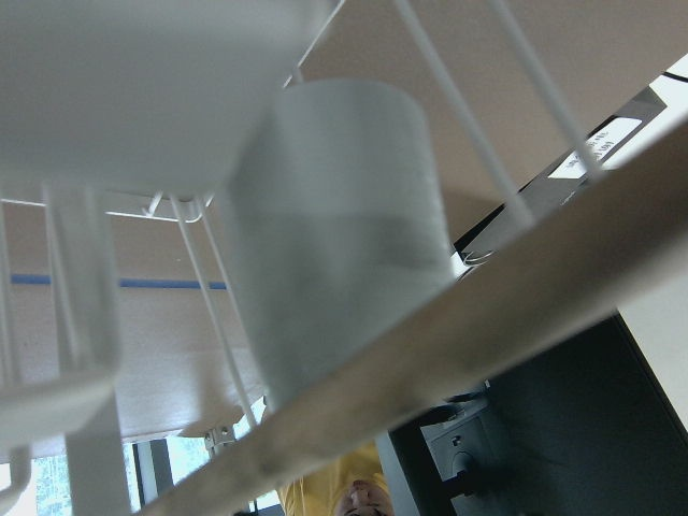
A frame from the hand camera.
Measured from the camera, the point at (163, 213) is 27.6 centimetres away.
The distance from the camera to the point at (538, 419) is 50.3 centimetres.
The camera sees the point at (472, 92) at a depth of 28.8 centimetres.
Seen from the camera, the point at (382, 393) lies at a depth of 7.3 centimetres.
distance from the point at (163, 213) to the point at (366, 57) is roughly 13.7 centimetres
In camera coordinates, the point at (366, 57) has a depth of 24.1 centimetres.
